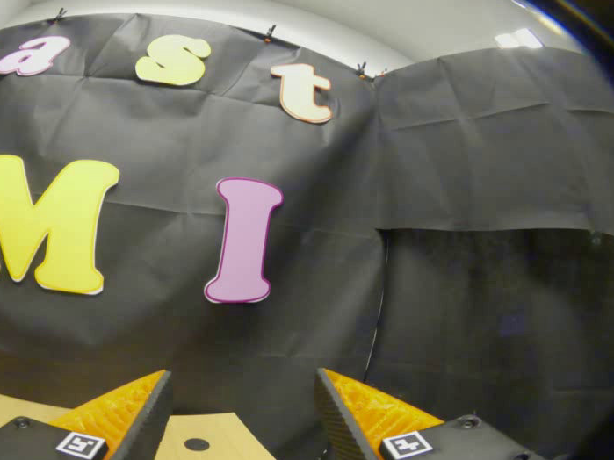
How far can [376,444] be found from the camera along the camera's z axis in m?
0.066

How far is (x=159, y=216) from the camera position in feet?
1.801

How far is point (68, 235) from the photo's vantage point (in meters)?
0.423

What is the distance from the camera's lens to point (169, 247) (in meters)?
0.551

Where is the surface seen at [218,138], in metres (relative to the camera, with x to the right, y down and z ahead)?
(-0.220, -0.280, 0.680)

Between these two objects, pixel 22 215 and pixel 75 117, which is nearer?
pixel 22 215

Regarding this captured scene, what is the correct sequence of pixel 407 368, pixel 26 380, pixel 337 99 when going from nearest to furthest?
1. pixel 26 380
2. pixel 407 368
3. pixel 337 99

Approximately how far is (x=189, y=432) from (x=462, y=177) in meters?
1.051

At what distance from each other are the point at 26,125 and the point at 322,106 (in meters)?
0.884

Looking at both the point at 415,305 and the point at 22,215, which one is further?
the point at 415,305

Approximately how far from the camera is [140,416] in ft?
0.231

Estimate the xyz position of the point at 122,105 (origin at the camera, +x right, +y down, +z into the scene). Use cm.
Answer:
(-44.0, -38.4, 54.2)

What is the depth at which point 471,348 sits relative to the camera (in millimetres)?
618

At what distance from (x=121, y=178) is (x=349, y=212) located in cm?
63.7

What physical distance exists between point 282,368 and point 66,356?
1.857 ft

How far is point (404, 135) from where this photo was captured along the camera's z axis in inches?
35.22

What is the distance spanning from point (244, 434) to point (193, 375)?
0.221 meters

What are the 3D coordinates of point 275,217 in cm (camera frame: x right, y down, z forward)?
(-7.9, -3.7, 71.0)

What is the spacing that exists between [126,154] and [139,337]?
18.94 inches

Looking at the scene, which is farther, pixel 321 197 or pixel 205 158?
pixel 321 197

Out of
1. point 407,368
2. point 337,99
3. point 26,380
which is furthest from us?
point 337,99

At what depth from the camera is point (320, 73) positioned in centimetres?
93.2

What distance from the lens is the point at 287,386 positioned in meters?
0.694
